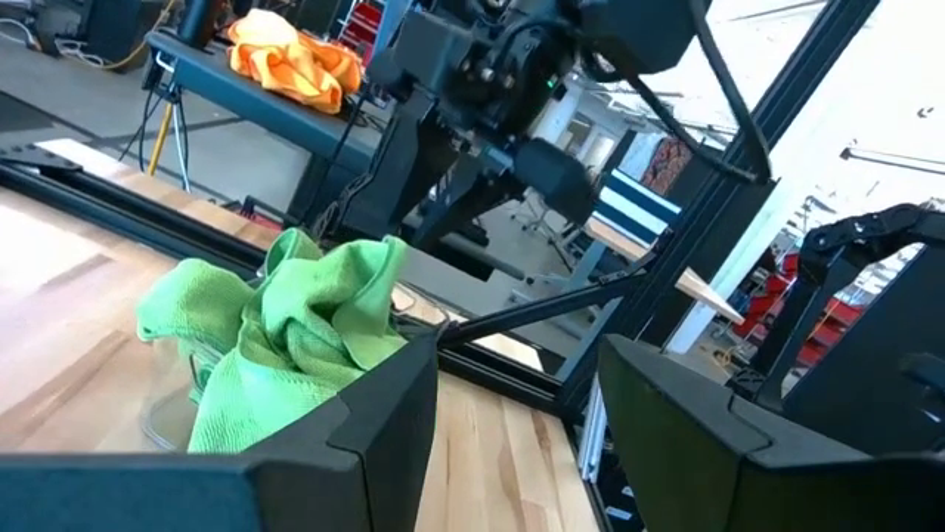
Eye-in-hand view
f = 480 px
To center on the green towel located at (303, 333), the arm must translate left.
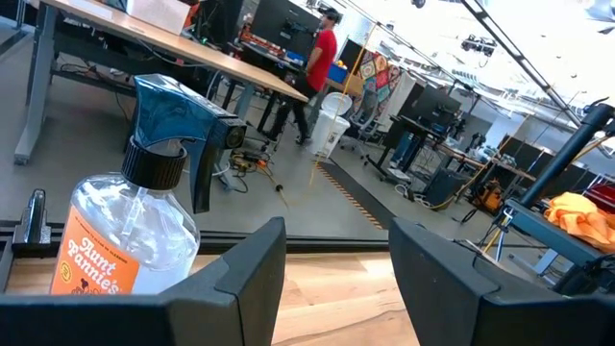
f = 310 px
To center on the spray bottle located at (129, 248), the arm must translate left.
